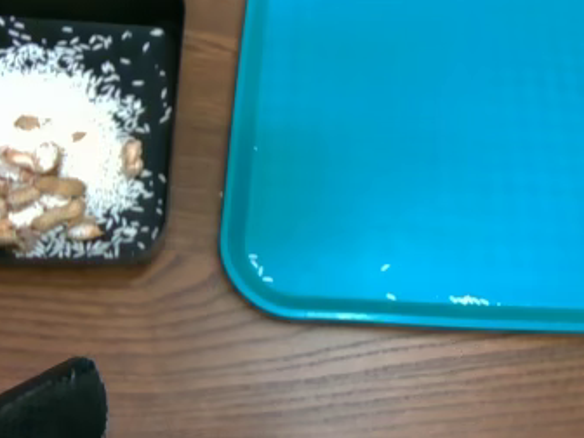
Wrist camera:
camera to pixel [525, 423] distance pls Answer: 32.9 cm
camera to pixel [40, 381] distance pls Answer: 8.8 cm
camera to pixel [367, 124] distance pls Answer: 38.6 cm
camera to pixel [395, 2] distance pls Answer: 42.2 cm
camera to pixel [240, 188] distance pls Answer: 35.7 cm
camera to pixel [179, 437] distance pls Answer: 31.9 cm
